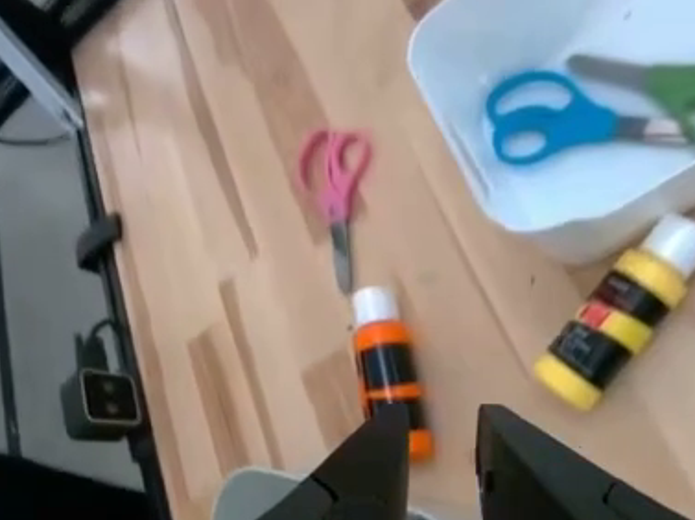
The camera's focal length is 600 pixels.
Input: Forward distance along the tool axis, fingertips to the blue scissors at 585,122? In mm, please.
Output: Along where the gripper points, the separation between its tips and the blue scissors at 585,122 is 245 millimeters.
Input: lateral delta fingertips to the blue scissors at 585,122
In mm, please.
Output: The lateral shift required before the jaws line up with the blue scissors at 585,122 is 96 millimeters right.
Input: To aim at the blue scissors at 585,122, must I shift up or down in what my camera sees?
Output: For pointing at the blue scissors at 585,122, the required shift in the wrist image is up.
